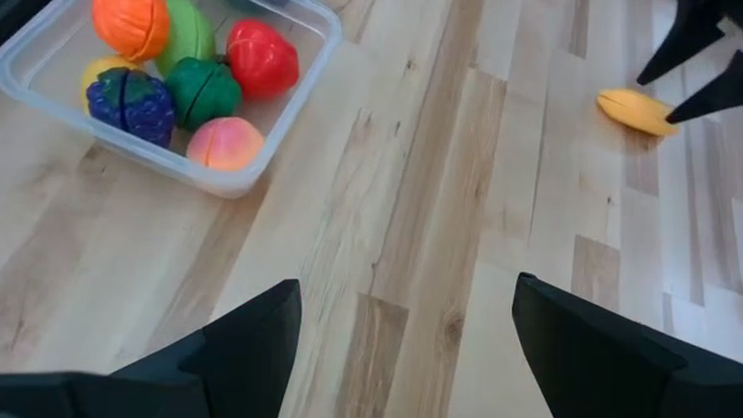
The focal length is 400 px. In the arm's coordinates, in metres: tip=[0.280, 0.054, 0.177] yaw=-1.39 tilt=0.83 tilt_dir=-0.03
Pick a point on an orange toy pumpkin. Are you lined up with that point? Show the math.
Orange toy pumpkin: at (131, 20)
Where the gripper would land if lowered straight down: (323, 370)
Offset right in the image ≈ -0.145 m
Offset up in the image ≈ 0.201 m
Image right, in the arm's axes = (cos(yaw), sin(yaw)) = (cos(-1.39), sin(-1.39)) = (0.180, -0.984)
Image up, in the arm's axes = (-sin(yaw), cos(yaw)) = (0.984, 0.180)
Move = offset right * image right + offset up * image up = -0.145 * (0.180, -0.984) + 0.201 * (0.984, 0.180) = (0.172, 0.179) m
Target = tip + move = (0.280, 0.054) + (0.172, 0.179) = (0.452, 0.233) m
Distance to move = sqrt(0.172^2 + 0.179^2) = 0.248 m
Lined up (within 0.02 m)? 0.248 >= 0.02, so no
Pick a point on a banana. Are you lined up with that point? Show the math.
Banana: at (639, 111)
Where the gripper would land if lowered straight down: (323, 370)
Offset right in the image ≈ 0.304 m
Offset up in the image ≈ 0.248 m
Image right, in the arm's axes = (cos(yaw), sin(yaw)) = (cos(-1.39), sin(-1.39)) = (0.180, -0.984)
Image up, in the arm's axes = (-sin(yaw), cos(yaw)) = (0.984, 0.180)
Move = offset right * image right + offset up * image up = 0.304 * (0.180, -0.984) + 0.248 * (0.984, 0.180) = (0.299, -0.254) m
Target = tip + move = (0.280, 0.054) + (0.299, -0.254) = (0.579, -0.200) m
Distance to move = sqrt(0.299^2 + (-0.254)^2) = 0.392 m
Lined up (within 0.02 m)? 0.392 >= 0.02, so no
